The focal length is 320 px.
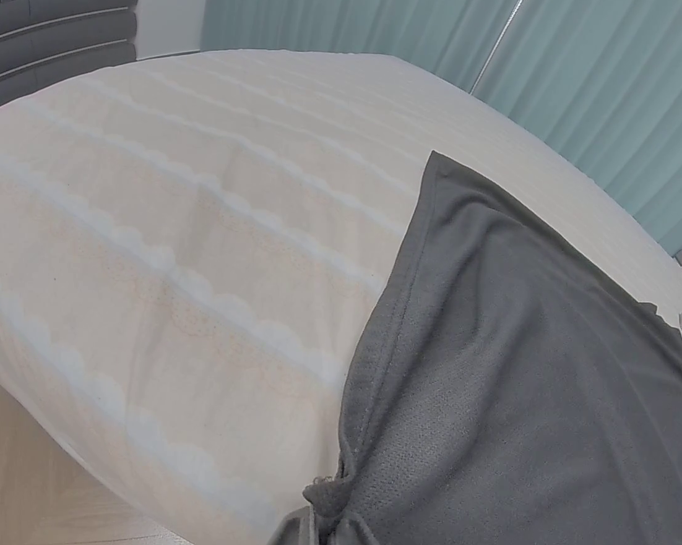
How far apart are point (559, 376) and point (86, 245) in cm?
33.0

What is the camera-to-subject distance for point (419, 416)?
146 millimetres

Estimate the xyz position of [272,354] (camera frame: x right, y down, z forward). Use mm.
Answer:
(-35, 41, 158)

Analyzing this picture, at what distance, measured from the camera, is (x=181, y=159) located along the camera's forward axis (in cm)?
25.1

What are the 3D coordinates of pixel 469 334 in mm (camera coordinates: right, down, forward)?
(85, 39, 203)

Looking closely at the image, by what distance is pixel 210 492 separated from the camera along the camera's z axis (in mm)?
109

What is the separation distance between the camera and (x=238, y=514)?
0.107 metres

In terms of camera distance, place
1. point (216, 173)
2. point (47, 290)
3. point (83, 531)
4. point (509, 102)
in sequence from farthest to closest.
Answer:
point (509, 102), point (83, 531), point (216, 173), point (47, 290)

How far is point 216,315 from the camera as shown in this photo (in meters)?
0.163

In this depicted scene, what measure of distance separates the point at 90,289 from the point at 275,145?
22.1 cm

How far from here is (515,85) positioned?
135.2cm

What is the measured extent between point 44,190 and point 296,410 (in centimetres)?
24.0

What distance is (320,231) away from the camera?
0.787 ft

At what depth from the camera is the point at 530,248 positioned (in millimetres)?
321

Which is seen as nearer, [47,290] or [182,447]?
[182,447]

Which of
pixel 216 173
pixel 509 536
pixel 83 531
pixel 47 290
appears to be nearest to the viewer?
pixel 509 536

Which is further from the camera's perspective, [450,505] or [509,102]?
[509,102]

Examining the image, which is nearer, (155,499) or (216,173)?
(155,499)

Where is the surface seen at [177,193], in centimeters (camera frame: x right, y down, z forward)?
(-11.5, -6.0, 21.8)

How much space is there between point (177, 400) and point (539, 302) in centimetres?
28.5

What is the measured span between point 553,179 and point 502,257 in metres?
0.577

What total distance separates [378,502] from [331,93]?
0.556 m

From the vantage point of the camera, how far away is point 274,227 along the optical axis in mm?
225
